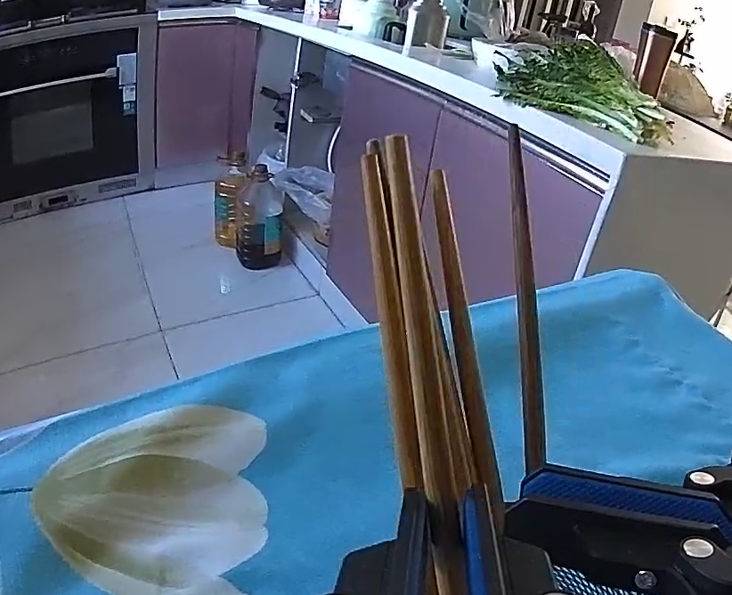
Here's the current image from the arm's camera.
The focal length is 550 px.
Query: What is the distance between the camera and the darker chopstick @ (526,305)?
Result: 17.0cm
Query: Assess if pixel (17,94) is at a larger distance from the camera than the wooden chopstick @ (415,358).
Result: yes
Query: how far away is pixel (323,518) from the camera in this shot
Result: 26.2cm
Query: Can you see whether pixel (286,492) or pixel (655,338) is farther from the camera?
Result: pixel (655,338)
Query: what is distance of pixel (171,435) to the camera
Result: 27.9cm
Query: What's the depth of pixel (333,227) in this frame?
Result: 156.6cm
